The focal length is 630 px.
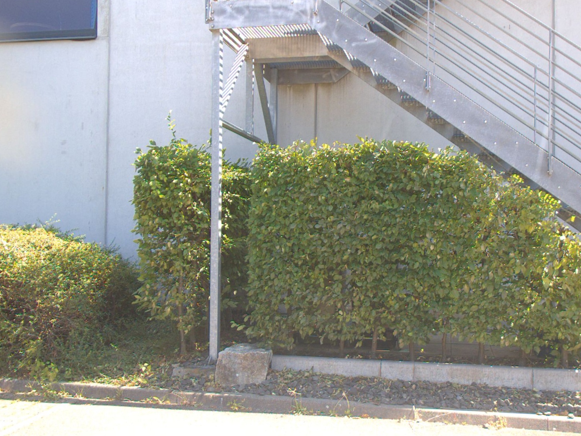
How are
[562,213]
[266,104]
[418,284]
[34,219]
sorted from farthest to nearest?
1. [34,219]
2. [266,104]
3. [562,213]
4. [418,284]

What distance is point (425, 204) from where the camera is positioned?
212 inches

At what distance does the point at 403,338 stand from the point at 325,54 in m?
2.98

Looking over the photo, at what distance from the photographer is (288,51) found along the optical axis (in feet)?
22.5

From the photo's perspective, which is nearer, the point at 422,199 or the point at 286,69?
the point at 422,199

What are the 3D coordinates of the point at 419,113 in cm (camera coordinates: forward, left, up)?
(647, -133, 102)

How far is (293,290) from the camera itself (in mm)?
5720

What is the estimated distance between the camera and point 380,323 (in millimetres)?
5646

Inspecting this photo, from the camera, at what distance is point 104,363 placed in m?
6.03

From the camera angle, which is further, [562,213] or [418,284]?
[562,213]

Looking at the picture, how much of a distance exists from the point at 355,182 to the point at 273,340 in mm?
1558

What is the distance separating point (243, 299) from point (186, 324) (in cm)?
136

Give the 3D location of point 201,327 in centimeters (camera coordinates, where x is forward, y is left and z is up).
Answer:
(668, 93, -109)

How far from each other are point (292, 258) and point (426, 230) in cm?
122

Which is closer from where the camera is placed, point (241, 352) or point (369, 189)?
point (369, 189)

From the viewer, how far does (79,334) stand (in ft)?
19.7

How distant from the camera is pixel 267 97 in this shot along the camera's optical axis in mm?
7471

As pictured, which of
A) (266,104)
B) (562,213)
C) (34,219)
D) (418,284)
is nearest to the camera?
(418,284)

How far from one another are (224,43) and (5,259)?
9.30ft

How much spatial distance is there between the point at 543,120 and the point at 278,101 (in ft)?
10.6

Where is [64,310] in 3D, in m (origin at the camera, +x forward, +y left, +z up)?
(6.05, 2.11, -0.82)

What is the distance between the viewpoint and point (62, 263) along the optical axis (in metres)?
6.28

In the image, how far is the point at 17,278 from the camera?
239 inches
